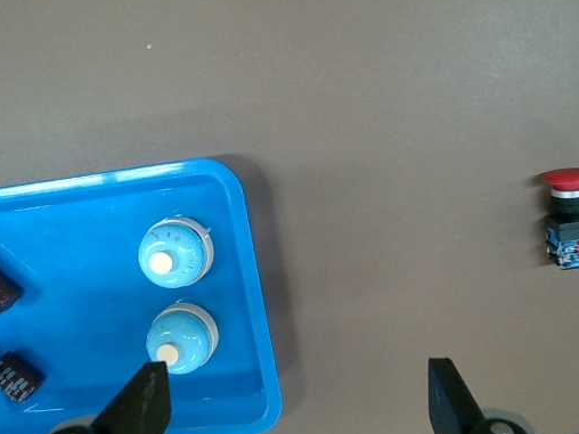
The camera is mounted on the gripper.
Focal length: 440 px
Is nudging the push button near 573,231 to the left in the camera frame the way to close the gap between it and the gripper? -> Yes
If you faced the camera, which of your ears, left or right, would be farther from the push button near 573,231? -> Right
